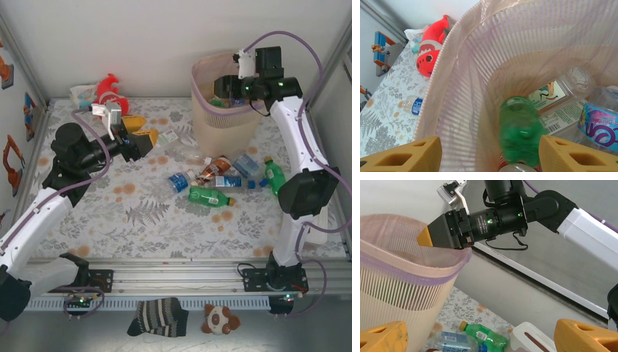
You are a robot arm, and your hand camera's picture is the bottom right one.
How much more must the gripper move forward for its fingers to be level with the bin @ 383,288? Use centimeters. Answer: 20.3 cm
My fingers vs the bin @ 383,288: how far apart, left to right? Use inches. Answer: left: 6.6 in
